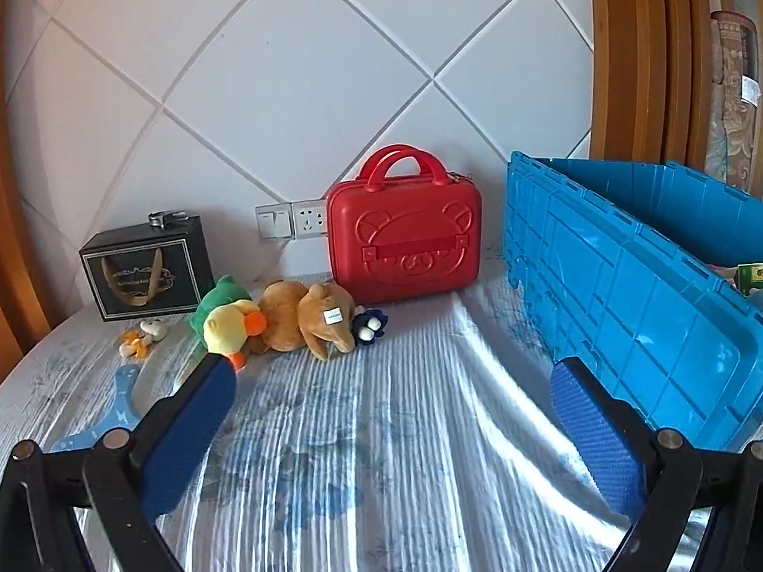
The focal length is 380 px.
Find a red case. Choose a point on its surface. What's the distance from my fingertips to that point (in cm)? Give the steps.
Where the fingertips would meet: pixel (388, 346), depth: about 13.1 cm
Red case: pixel (402, 238), depth: about 69.8 cm
Ahead = object depth - fingertip depth = 69.8 - 13.1 = 56.7 cm
Right of the fingertips: about 2.6 cm
Down from the fingertips: about -5.1 cm
Straight-line distance = sqrt(ahead^2 + right^2 + down^2) = sqrt(56.7^2 + 2.6^2 + (-5.1)^2) = 57.0 cm
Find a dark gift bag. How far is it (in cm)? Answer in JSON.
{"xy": [154, 268], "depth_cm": 66.1}
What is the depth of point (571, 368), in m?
0.096
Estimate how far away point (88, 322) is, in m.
0.675
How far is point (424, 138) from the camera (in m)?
0.836
